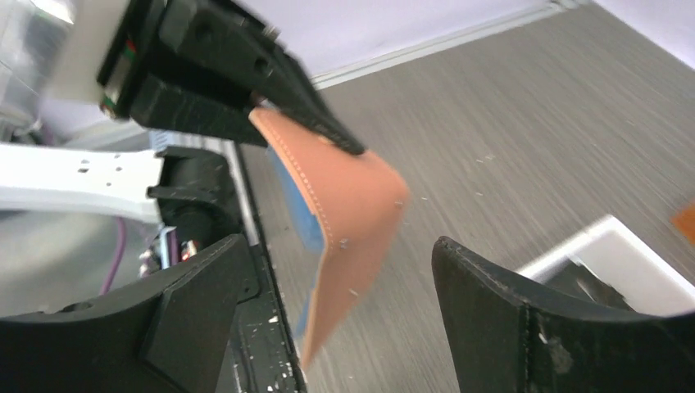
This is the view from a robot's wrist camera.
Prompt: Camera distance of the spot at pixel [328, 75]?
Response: 0.656 metres from the camera.

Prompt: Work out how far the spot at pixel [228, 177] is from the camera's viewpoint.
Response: 0.391 metres.

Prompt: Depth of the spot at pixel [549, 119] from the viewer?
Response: That's 0.524 metres.

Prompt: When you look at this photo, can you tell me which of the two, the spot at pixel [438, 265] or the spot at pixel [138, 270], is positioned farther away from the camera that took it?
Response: Probably the spot at pixel [138, 270].

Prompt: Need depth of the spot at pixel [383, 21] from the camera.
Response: Depth: 0.653 metres.

